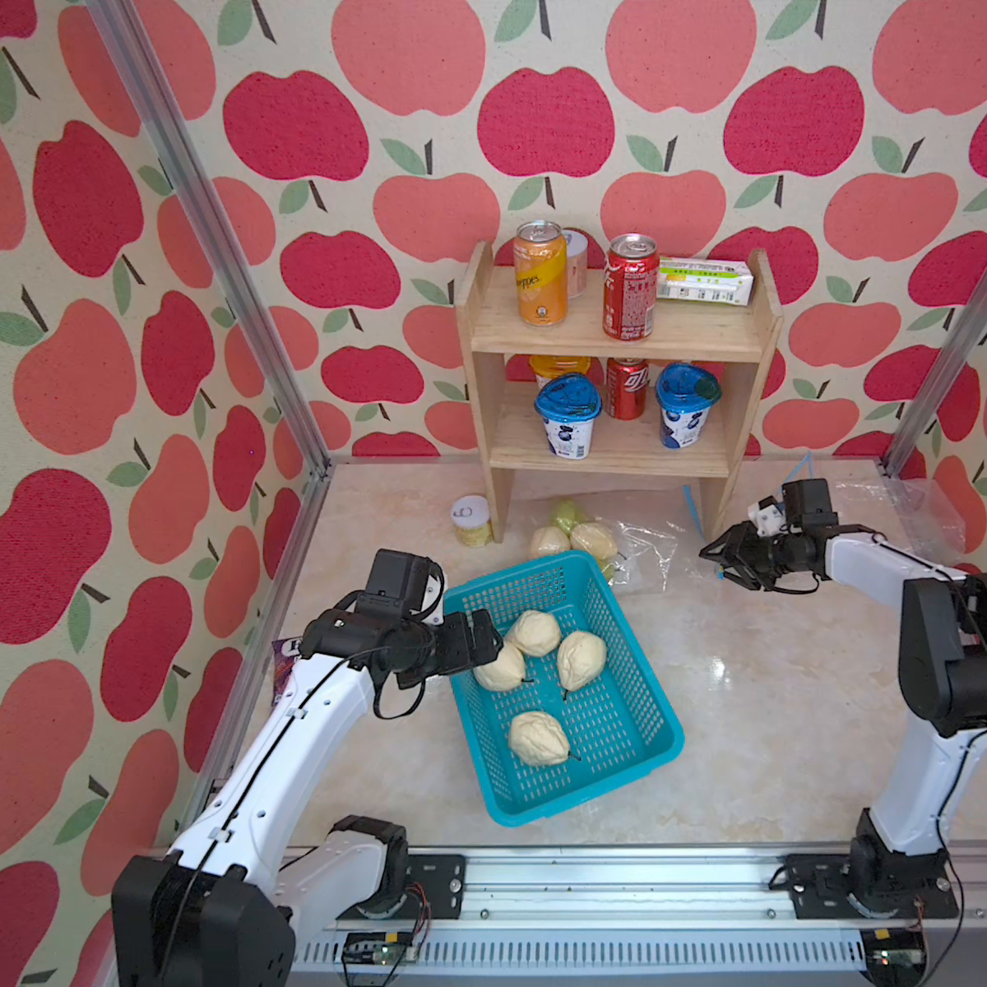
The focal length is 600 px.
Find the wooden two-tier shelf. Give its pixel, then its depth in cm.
(629, 450), 95.5 cm
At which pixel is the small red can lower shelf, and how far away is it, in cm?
(625, 381), 92.2 cm
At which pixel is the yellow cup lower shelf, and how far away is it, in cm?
(544, 368), 93.2 cm
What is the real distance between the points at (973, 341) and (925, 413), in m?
0.16
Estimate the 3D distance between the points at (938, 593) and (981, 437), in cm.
61.4
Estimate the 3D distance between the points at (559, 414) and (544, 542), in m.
0.24
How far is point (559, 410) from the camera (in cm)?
87.8
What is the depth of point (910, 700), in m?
0.56
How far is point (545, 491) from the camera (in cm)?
118.7
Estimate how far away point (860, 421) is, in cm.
120.4
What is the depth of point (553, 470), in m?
0.94
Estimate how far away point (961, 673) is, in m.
0.53
